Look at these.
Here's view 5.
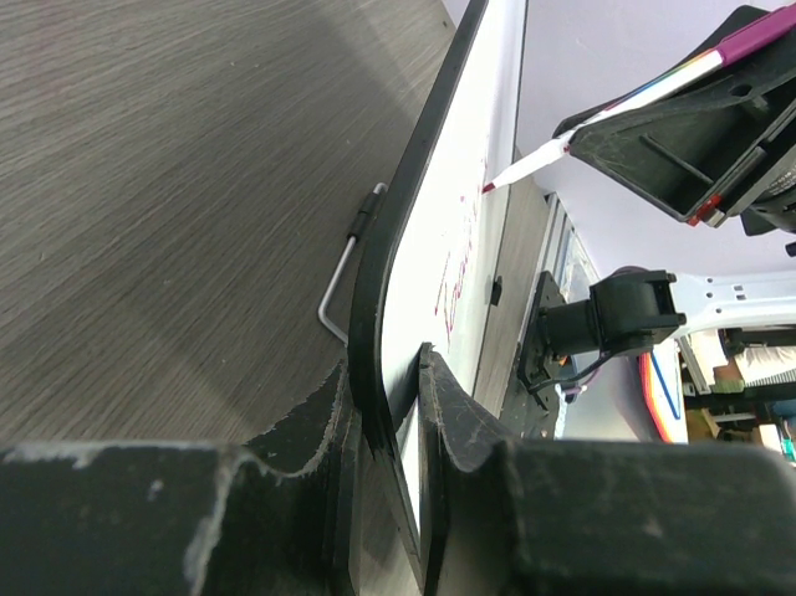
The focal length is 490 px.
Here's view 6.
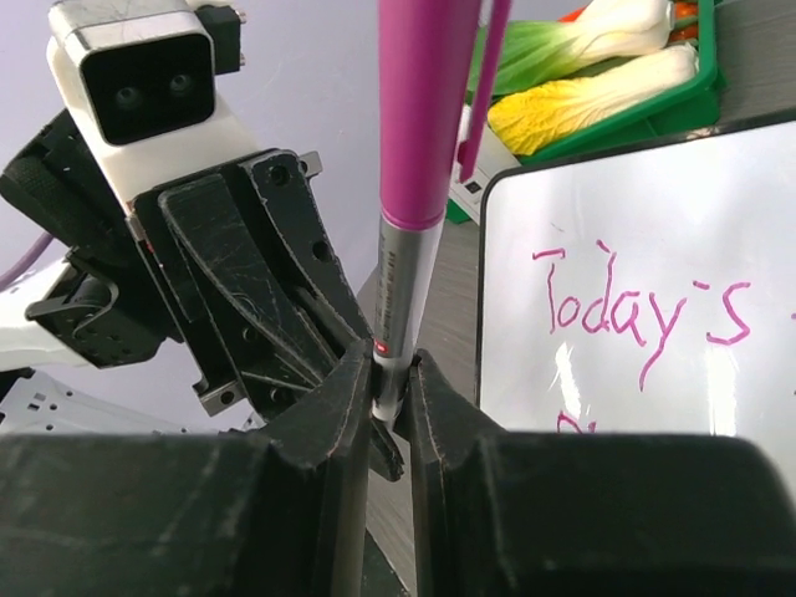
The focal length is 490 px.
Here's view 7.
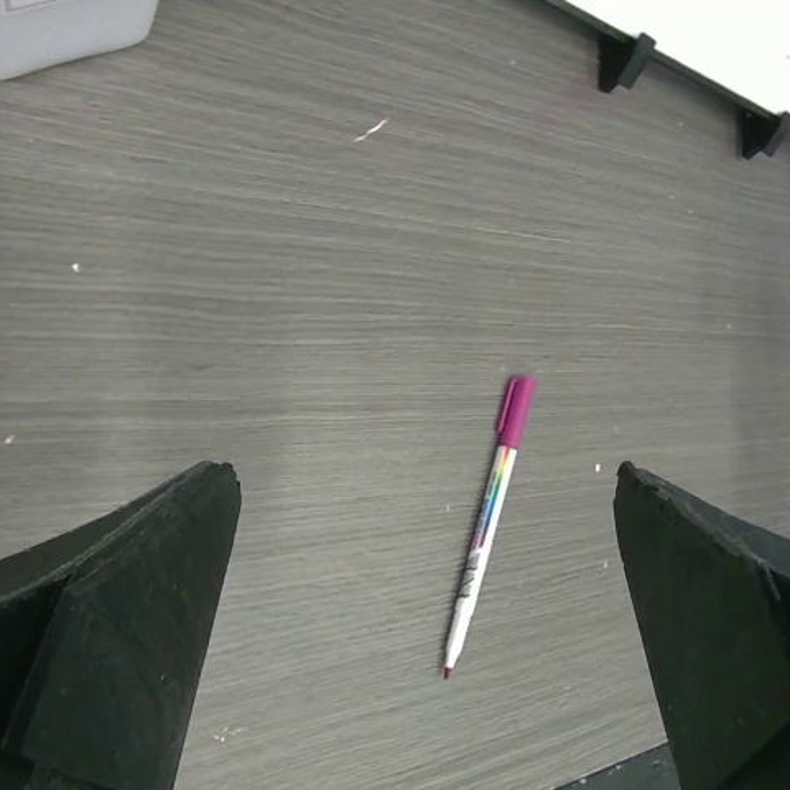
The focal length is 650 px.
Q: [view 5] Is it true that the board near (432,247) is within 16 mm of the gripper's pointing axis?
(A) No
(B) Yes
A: (A) No
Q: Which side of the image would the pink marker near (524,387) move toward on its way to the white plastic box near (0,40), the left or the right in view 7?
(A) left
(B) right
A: (A) left
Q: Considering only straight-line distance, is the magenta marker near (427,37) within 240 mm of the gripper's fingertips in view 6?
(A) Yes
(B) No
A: (A) Yes
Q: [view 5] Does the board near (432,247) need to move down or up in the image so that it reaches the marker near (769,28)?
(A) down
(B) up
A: (B) up
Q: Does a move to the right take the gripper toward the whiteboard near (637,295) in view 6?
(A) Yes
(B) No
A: (A) Yes
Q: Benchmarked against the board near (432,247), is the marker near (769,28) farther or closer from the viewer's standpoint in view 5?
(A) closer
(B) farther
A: (B) farther
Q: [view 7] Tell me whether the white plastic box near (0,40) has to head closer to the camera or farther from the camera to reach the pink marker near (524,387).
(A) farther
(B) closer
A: (A) farther
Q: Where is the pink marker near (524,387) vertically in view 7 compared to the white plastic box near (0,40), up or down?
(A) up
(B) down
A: (B) down
